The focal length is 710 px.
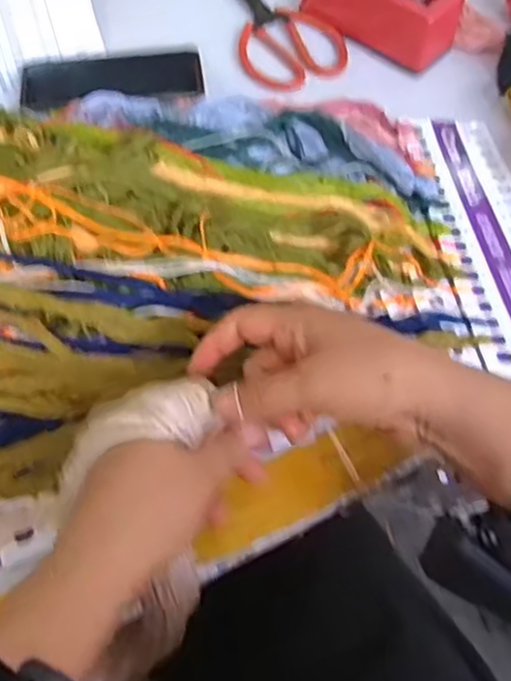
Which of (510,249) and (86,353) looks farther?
(510,249)

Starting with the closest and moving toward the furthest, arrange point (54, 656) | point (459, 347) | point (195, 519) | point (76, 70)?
point (54, 656) → point (195, 519) → point (459, 347) → point (76, 70)

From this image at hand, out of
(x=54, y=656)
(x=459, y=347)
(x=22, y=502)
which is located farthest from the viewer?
(x=459, y=347)

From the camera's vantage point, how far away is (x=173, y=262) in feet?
1.625

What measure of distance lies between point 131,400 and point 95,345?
4.26 inches

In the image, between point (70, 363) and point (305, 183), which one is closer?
point (70, 363)

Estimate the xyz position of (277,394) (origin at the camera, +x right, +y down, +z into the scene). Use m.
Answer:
(0.011, 0.026, 0.397)

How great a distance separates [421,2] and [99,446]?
0.493 m

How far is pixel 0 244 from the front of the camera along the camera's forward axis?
0.478 meters

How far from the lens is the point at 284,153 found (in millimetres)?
558

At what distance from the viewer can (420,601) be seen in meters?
0.579

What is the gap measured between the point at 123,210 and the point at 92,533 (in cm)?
22.9

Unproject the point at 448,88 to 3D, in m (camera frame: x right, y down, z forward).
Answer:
(0.183, -0.239, 0.652)

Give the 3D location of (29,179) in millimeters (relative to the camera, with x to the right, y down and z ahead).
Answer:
(-159, -113, 480)

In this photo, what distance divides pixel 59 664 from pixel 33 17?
21.46 inches

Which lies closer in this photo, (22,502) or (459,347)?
(22,502)

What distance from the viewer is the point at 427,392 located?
1.253ft

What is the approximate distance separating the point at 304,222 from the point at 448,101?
0.225 metres

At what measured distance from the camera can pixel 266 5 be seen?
69.0cm

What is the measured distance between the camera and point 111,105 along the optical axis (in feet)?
1.835

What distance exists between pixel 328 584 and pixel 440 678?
93 mm

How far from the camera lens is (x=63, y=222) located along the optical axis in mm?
481

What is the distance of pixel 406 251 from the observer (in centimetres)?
53.9
